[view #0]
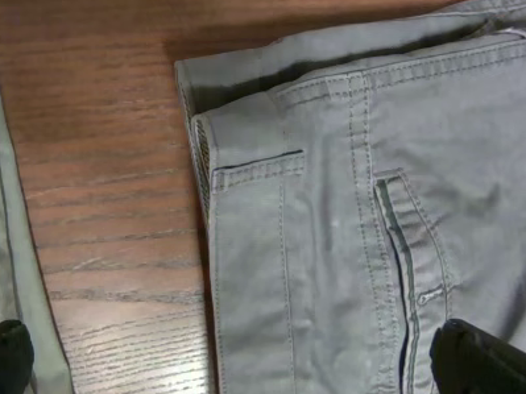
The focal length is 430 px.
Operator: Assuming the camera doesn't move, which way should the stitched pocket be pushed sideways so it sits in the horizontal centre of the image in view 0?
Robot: Left
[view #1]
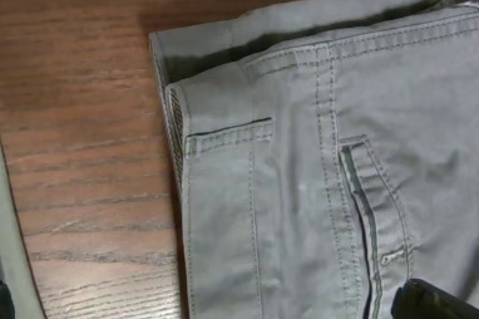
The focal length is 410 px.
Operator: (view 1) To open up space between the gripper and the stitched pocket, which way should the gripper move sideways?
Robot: Left
